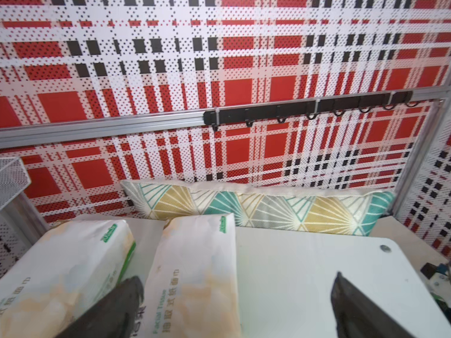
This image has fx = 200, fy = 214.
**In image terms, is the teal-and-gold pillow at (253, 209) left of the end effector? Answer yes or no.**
No

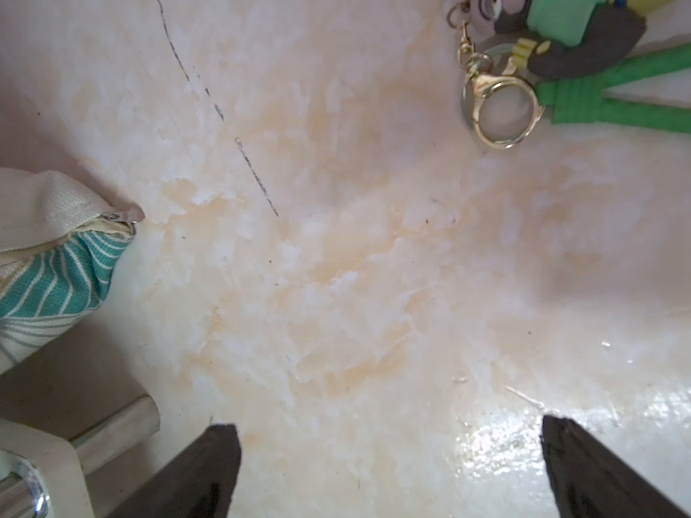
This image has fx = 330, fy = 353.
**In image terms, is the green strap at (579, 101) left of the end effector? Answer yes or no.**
No

